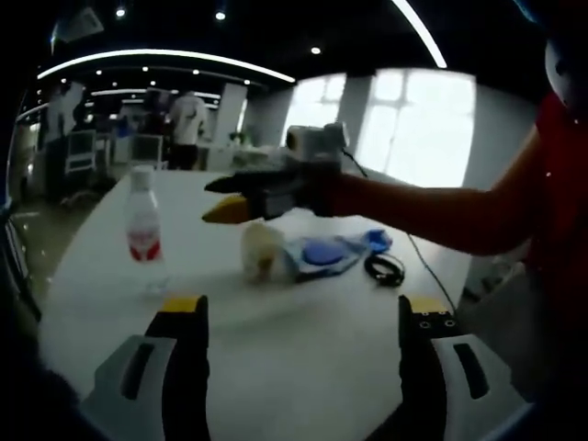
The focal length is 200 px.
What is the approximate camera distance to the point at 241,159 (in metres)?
3.340

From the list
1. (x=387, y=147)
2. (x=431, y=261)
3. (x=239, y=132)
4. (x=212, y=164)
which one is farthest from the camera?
(x=239, y=132)

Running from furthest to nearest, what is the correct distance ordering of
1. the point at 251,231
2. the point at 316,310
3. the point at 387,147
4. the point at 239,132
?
the point at 239,132 → the point at 387,147 → the point at 251,231 → the point at 316,310

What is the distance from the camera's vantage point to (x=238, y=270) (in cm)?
32.1

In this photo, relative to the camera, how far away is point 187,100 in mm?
1938

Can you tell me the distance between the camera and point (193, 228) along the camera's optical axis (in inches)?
16.13

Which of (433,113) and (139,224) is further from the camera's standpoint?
(433,113)

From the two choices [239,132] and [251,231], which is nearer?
[251,231]

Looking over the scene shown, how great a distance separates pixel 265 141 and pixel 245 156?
2024mm

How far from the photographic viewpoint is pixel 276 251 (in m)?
0.300

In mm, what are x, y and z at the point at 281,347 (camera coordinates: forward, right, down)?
(198, -24, 162)

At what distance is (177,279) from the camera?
0.821 ft

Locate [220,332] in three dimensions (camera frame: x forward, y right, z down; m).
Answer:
(0.195, -0.100, 0.145)

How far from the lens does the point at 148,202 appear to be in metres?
0.175

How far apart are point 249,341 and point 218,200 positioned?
513mm

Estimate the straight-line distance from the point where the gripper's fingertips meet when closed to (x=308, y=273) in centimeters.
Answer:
24.9

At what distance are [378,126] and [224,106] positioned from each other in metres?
4.379

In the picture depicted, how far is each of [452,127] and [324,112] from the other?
2.451 m

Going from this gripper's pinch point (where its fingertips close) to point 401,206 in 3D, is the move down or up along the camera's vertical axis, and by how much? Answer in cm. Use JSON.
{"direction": "up", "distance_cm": 6.2}

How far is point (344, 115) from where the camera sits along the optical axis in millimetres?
3098

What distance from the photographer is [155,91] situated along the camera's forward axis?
74.65 inches

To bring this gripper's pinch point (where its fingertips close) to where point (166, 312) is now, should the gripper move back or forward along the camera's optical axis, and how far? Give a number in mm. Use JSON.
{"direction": "back", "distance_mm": 52}

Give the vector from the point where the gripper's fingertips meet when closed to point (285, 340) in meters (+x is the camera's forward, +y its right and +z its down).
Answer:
(0.086, -0.018, 0.109)

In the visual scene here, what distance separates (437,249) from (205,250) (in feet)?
2.705

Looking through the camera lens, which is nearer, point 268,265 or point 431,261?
point 268,265

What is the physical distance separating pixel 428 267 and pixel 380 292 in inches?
10.48

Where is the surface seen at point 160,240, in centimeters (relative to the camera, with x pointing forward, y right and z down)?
(19.5, -17.6, 3.1)
